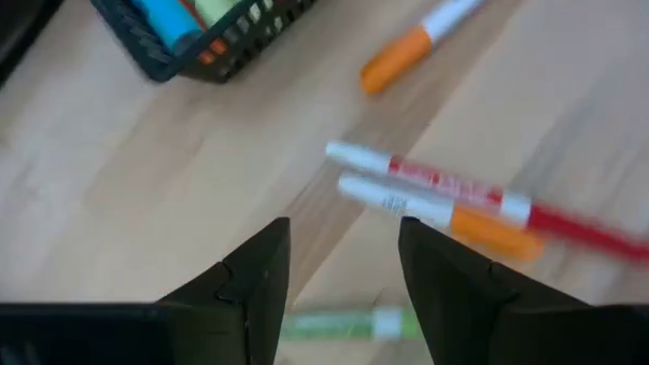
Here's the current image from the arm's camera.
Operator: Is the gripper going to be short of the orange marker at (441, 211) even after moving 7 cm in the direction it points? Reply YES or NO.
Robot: NO
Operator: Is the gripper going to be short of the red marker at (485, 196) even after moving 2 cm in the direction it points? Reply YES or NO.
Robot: YES
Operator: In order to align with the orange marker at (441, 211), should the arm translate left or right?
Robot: right
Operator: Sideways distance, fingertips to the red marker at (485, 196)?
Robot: right 6.2 cm
